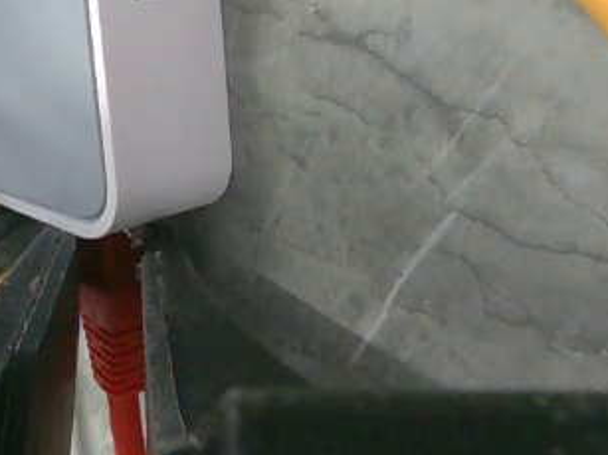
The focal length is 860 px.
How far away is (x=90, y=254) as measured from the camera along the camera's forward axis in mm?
140

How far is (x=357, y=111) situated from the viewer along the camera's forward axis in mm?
114

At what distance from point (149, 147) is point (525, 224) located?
0.05 metres

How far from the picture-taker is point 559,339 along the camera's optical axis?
10.3cm

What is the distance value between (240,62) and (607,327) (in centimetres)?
6.0

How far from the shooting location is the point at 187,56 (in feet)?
0.40

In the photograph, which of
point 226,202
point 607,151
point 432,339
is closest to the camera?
point 607,151

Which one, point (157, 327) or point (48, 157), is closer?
point (157, 327)

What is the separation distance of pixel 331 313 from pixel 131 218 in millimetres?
32

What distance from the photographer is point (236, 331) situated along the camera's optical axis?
9.6cm

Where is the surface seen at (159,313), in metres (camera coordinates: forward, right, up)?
(0.100, -0.017, -0.010)

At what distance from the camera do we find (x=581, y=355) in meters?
0.10

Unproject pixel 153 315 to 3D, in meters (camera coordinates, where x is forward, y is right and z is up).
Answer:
(0.100, -0.018, -0.010)

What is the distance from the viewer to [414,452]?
34 mm

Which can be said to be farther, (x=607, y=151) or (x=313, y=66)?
(x=313, y=66)

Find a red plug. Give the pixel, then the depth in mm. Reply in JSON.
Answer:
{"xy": [113, 307], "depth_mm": 142}

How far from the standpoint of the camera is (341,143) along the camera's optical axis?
0.384 ft

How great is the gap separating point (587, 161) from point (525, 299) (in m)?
0.02
